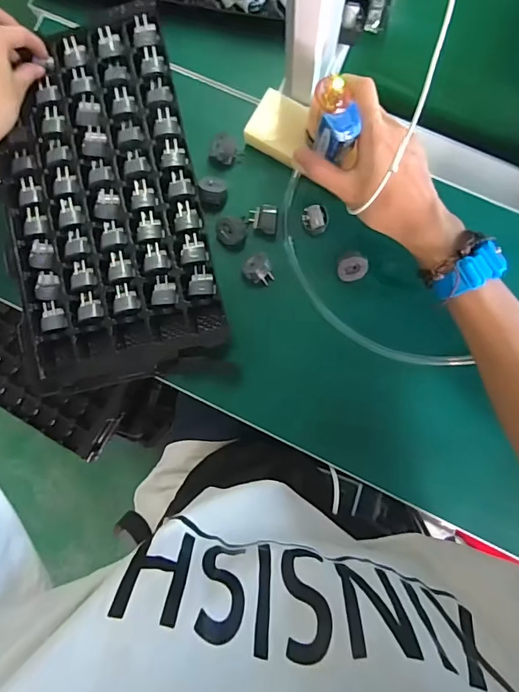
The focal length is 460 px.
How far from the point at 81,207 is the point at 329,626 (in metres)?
0.41

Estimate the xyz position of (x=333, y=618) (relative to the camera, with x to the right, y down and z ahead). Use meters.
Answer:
(0.040, 0.148, 0.265)

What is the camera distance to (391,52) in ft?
1.69

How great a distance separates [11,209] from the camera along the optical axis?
17.41 inches

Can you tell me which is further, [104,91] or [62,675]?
[104,91]

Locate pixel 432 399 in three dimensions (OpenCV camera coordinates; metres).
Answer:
(0.158, 0.046, 0.433)

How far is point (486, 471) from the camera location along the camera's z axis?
41.2cm

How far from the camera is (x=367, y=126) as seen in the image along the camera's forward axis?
1.164 ft

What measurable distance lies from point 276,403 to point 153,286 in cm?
16.8

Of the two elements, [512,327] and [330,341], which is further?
[330,341]

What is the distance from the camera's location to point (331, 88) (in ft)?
1.09

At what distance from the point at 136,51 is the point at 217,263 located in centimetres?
22.6

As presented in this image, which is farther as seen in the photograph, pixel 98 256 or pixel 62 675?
pixel 98 256

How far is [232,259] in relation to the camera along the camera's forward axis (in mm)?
453

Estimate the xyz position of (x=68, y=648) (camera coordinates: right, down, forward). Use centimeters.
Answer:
(-9.1, 14.1, 22.4)

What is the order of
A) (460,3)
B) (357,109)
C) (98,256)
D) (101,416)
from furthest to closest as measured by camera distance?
(101,416) > (460,3) > (98,256) > (357,109)

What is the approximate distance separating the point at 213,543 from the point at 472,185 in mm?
418

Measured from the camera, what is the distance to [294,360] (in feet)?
1.52

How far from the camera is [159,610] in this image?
24.9cm

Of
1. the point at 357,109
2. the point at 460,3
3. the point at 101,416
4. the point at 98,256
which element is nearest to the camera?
the point at 357,109

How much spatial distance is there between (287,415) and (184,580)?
0.22 metres

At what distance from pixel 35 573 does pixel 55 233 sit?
0.30 m

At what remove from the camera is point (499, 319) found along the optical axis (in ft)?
1.19
